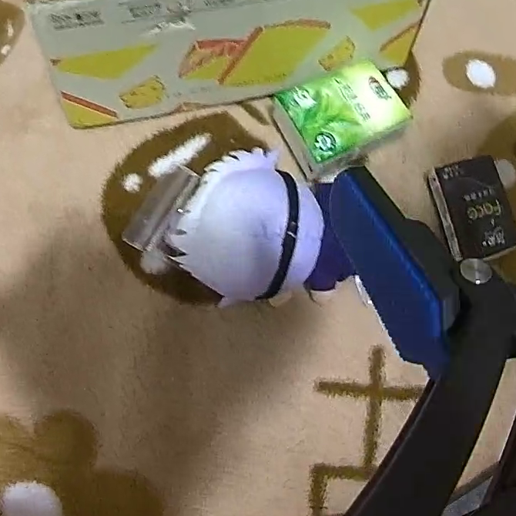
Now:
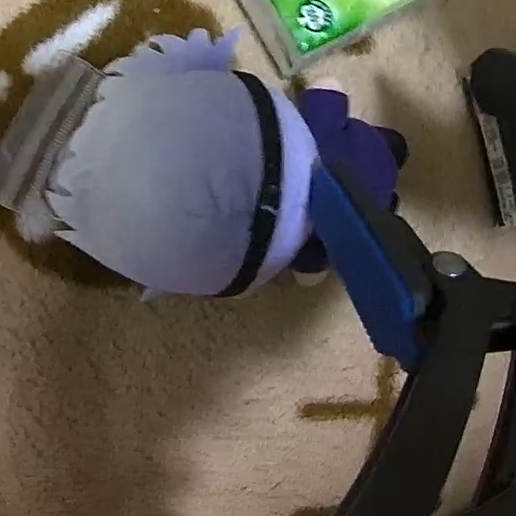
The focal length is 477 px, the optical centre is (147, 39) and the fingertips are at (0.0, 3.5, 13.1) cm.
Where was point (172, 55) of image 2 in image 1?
[243, 162]
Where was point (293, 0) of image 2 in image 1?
[312, 133]
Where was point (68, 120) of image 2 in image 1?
[177, 202]
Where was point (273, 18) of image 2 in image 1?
[301, 143]
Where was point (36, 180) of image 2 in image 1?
[154, 238]
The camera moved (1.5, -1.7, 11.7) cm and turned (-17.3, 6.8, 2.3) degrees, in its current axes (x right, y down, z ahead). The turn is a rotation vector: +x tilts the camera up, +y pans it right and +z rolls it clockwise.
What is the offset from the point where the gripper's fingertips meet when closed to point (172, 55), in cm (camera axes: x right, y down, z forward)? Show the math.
Match in image 1: (243, 162)
Lens distortion: too large to triangulate
Depth: about 13.0 cm
Right of the camera = (x - centre x) * depth / focal length = (172 - 147) * 13.0 / 477 = 0.7 cm
Down from the camera = (y - centre y) * depth / focal length = (55 - 39) * 13.0 / 477 = 0.4 cm
From the fingertips = (right, down, depth) - fingertips = (0.7, 0.4, 13.0) - (0.0, 3.5, 13.1) = (0.7, -3.1, -0.1) cm
Between the fingers? no
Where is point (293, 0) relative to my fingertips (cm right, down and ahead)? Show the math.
Match in image 1: (312, 133)
Lens distortion: too large to triangulate
Depth: about 15.4 cm
Right of the camera: about 4.9 cm
Down from the camera: about -1.3 cm
From the fingertips = (right, down, depth) - fingertips = (4.9, -1.3, 15.4) - (0.0, 3.5, 13.1) = (4.9, -4.8, 2.3) cm
Between the fingers? no
